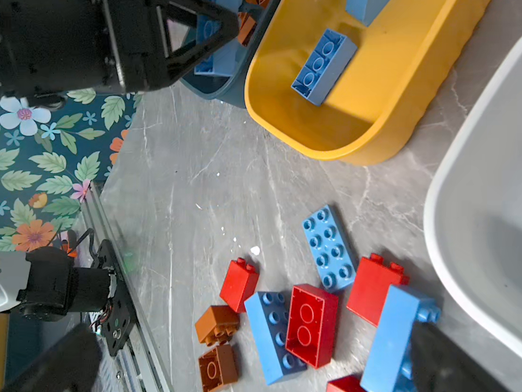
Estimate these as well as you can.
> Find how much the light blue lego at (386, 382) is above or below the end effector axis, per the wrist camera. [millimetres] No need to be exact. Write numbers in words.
down by one hundred twelve millimetres
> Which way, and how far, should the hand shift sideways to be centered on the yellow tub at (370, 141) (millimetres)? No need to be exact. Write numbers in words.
right by eighty millimetres
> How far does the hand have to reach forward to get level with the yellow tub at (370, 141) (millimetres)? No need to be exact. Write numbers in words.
one hundred twenty-eight millimetres
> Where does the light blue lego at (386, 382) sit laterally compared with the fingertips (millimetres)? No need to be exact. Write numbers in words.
right by eighty-five millimetres
